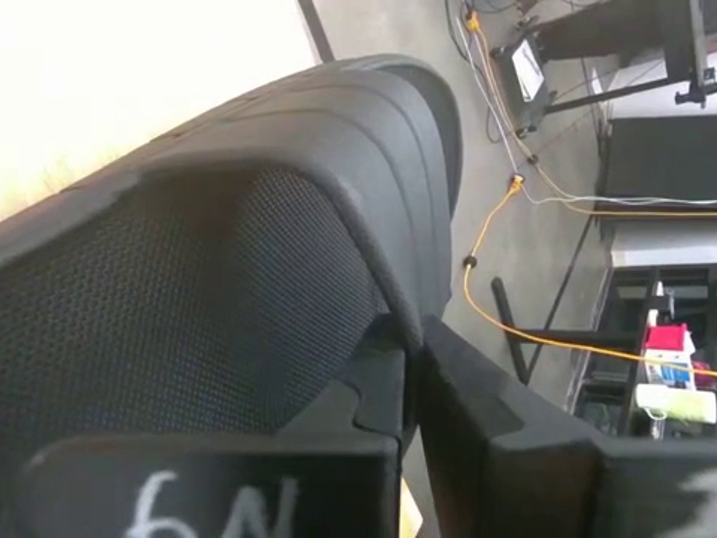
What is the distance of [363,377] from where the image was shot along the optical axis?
0.074 meters

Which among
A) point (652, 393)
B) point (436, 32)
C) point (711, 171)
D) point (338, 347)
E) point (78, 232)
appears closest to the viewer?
point (78, 232)

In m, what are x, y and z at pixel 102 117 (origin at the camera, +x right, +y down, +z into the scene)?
(-0.147, -0.087, 0.274)

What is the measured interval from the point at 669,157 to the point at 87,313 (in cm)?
457.7

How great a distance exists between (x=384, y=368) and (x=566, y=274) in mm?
3899

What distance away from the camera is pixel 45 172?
0.822ft

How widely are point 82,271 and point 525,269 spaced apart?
3.108m

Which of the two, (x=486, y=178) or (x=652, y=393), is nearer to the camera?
(x=652, y=393)

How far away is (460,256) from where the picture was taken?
7.816ft

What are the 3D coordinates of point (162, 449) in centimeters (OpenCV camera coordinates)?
(-1.5, 1.3, 3.6)

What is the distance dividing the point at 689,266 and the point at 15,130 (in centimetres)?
516.8

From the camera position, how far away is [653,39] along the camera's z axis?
2.669m

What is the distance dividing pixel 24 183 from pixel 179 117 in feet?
0.344

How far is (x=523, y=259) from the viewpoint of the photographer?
2.991 meters

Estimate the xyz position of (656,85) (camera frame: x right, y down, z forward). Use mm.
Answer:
(1640, -1007, 2665)

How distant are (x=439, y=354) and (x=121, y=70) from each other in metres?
0.285

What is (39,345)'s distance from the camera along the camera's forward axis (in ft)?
0.288

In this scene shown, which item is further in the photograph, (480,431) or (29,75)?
(29,75)

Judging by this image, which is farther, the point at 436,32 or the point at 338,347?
the point at 436,32

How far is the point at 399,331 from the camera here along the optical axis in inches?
3.66

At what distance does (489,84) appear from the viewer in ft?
8.864

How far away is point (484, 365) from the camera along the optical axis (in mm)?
79

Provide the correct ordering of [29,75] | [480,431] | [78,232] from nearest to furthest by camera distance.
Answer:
[480,431]
[78,232]
[29,75]
